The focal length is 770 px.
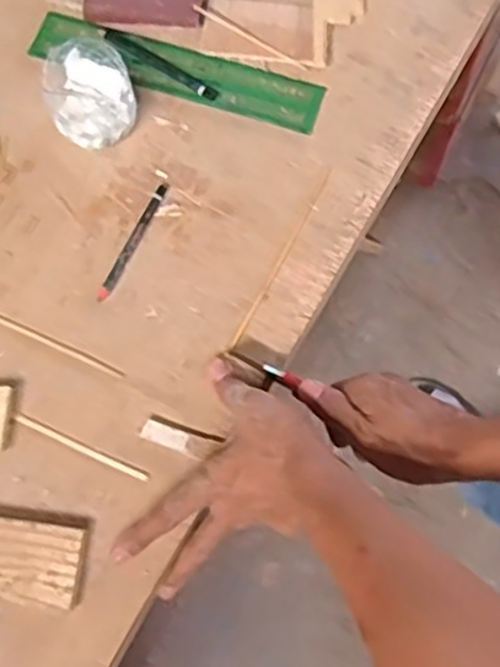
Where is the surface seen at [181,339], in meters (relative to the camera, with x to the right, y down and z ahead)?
(-0.051, 0.003, 0.589)

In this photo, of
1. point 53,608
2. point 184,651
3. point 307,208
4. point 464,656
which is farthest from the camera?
point 184,651

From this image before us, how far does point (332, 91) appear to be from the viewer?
63.1 centimetres

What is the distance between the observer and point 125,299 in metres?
0.60

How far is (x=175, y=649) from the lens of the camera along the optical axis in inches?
49.90

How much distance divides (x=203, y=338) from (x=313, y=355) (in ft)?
2.53

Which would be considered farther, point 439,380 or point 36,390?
point 439,380

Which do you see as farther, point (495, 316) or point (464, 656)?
point (495, 316)

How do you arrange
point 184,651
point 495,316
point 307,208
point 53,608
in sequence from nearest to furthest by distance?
point 53,608 < point 307,208 < point 184,651 < point 495,316

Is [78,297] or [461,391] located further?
[461,391]

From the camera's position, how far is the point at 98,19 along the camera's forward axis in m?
0.64

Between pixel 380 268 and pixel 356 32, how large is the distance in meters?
0.79

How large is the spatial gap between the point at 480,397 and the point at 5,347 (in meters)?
0.97

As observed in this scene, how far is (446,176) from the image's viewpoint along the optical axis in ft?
4.58

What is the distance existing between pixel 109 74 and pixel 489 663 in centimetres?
50.8

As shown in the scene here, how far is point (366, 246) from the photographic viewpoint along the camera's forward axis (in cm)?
139.2

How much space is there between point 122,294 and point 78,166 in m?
0.12

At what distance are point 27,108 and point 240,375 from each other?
0.29 m

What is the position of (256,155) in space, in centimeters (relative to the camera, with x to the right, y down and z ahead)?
(0.5, -14.6, 62.0)

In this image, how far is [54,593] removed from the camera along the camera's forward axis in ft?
1.77

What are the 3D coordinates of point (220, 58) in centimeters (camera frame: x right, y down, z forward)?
(-2.5, -23.4, 64.0)

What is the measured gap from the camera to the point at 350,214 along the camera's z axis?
23.91 inches

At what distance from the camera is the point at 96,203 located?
0.62 meters
